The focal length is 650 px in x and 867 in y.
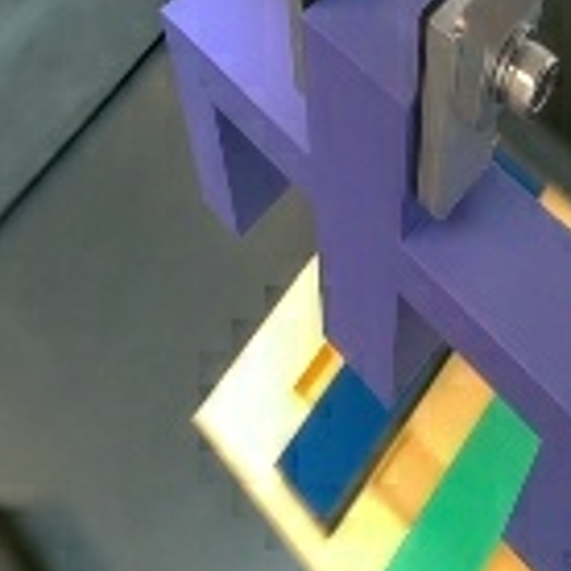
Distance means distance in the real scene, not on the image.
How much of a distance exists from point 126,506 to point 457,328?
13.84 inches

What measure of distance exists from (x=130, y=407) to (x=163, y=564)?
0.09 meters

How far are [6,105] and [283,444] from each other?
31.1 cm

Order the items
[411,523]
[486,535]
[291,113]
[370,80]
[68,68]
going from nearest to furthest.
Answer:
[370,80] → [291,113] → [486,535] → [411,523] → [68,68]

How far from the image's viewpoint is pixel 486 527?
0.33 meters

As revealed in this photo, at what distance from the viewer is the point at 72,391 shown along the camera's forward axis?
0.48m

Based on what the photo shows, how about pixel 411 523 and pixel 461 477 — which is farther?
pixel 411 523

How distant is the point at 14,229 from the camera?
0.53 metres

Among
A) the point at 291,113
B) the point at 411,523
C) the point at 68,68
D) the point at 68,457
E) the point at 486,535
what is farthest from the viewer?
the point at 68,68

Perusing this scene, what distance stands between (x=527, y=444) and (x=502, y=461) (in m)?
0.01

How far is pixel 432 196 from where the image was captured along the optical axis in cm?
13.2

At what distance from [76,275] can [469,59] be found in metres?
0.45

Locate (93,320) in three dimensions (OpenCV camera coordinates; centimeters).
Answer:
(-14.1, 1.9, 49.6)

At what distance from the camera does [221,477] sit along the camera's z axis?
44.3 centimetres

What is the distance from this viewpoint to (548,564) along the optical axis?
0.553 feet

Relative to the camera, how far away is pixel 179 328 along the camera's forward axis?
1.576 feet

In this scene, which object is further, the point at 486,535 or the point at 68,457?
the point at 68,457

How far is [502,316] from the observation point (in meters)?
0.14

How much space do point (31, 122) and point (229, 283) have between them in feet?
0.63

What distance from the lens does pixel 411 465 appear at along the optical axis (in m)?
0.38

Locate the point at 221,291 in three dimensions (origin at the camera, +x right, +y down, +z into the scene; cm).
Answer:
(-4.6, 0.3, 48.3)

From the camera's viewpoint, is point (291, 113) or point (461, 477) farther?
point (461, 477)

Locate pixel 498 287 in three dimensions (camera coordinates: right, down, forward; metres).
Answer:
(0.047, 0.000, 0.140)
